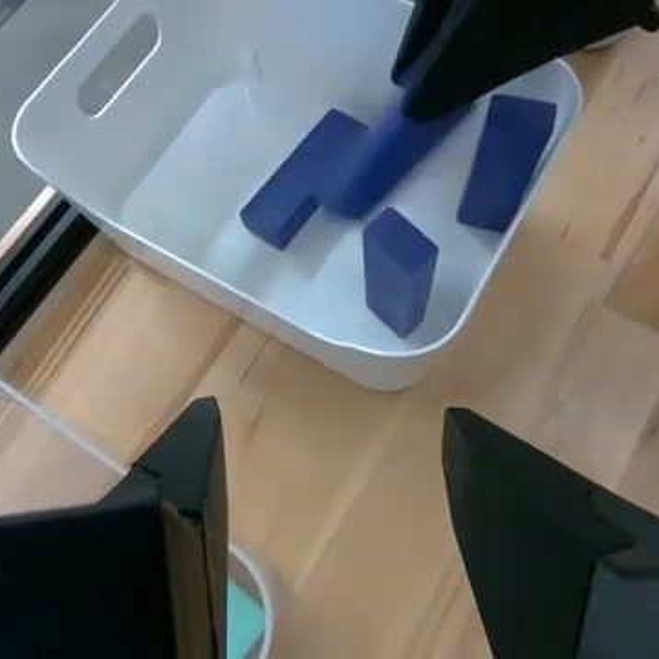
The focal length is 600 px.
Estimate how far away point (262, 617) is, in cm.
22.9
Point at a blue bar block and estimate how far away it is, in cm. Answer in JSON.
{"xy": [399, 248], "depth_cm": 20.6}
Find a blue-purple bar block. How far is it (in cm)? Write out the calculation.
Pixel: (280, 207)
Endpoints: (258, 235), (354, 119)
Span in pixels = √((354 − 258)² + (235 − 119)²) = 151 px
Real span ≈ 7.8 cm
Depth = focal length × real span / span in pixels = 600 × 7.8 / 151 = 31.0 cm
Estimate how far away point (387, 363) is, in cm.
20.9
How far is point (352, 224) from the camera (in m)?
0.296
